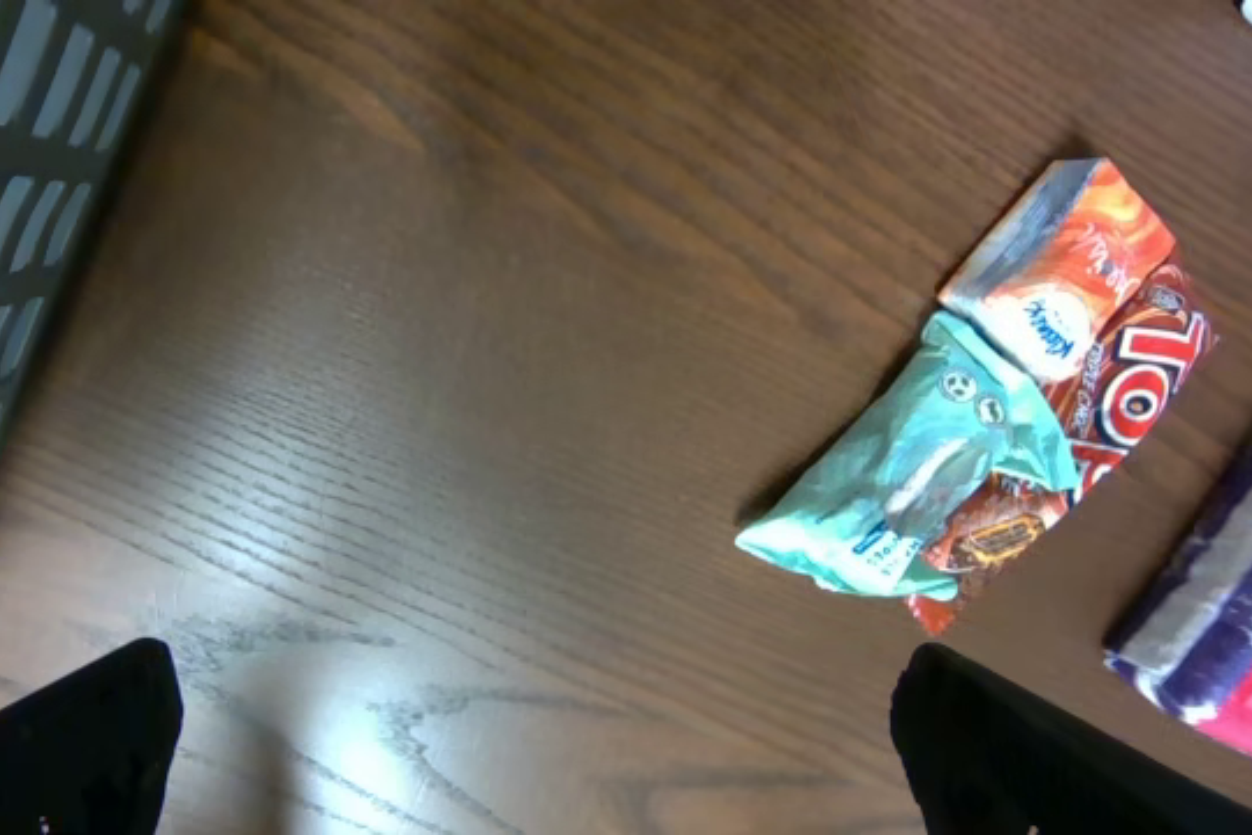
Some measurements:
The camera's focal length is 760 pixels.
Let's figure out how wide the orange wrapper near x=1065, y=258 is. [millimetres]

Somewhere near 53 mm.

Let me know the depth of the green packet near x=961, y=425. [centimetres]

Approximately 28.1 cm.

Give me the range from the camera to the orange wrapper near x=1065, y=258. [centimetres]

Maybe 28.0 cm.

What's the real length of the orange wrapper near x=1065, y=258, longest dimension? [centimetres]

7.4 cm or so.

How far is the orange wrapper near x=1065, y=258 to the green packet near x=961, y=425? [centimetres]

That's roughly 7.4 cm.

